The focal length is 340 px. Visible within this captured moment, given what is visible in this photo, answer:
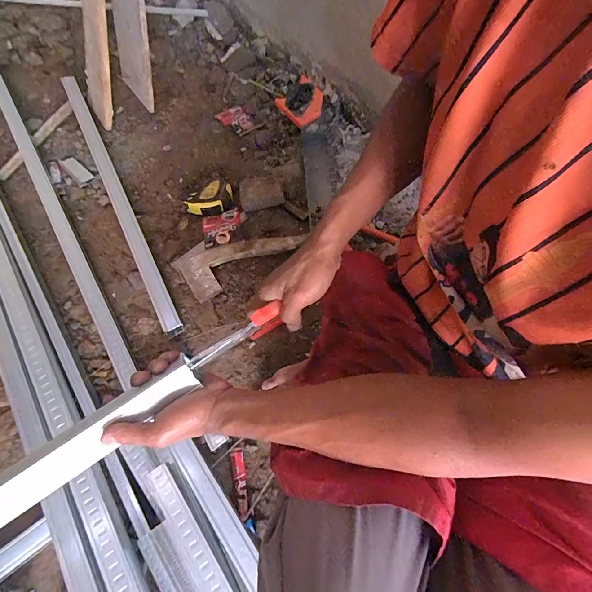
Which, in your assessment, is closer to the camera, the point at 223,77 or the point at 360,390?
the point at 360,390

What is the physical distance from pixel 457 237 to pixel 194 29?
3.999ft

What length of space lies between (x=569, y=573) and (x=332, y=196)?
712 millimetres

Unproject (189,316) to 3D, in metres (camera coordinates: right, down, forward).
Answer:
(-0.219, 0.042, 0.712)

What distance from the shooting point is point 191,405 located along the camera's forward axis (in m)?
0.341

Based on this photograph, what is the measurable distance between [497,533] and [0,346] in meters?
0.751

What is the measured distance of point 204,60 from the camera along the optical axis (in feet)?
3.564

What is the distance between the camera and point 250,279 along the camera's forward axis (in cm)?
74.3

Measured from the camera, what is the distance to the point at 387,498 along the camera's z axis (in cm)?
27.0

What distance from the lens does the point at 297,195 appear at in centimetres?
81.7

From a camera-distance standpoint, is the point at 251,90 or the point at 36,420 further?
the point at 251,90

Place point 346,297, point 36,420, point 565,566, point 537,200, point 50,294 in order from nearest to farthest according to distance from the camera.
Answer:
point 537,200
point 565,566
point 346,297
point 36,420
point 50,294

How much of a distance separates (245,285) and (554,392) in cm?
59.2

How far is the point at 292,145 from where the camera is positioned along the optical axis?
0.914 metres

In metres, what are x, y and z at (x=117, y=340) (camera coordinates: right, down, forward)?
(-0.352, 0.088, 0.680)

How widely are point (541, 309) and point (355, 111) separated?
2.737 ft

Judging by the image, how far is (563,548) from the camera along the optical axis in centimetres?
27.0

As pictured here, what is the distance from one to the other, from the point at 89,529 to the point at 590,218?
2.143 ft

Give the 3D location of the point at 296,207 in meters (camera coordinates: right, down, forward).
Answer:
(0.002, -0.209, 0.811)

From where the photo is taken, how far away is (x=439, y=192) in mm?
269

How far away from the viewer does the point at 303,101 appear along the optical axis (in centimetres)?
93.5

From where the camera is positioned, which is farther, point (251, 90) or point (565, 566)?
point (251, 90)

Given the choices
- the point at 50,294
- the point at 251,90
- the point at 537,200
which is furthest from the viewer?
the point at 251,90
